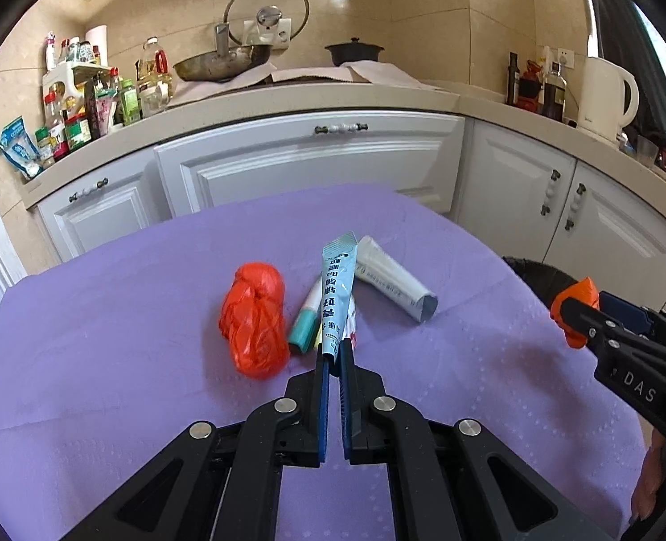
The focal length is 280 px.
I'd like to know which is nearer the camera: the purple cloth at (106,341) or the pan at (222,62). The purple cloth is nearer.
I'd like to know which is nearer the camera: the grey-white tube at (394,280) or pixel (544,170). The grey-white tube at (394,280) is nearer.
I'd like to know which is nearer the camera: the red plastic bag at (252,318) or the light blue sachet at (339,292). The light blue sachet is nearer.
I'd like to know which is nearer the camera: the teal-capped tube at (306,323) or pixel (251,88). The teal-capped tube at (306,323) is nearer.
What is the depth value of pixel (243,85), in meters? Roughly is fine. Pixel (243,85) sits about 0.50 meters away.
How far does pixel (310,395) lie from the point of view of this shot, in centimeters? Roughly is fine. Pixel (310,395) sits about 8 centimeters away.
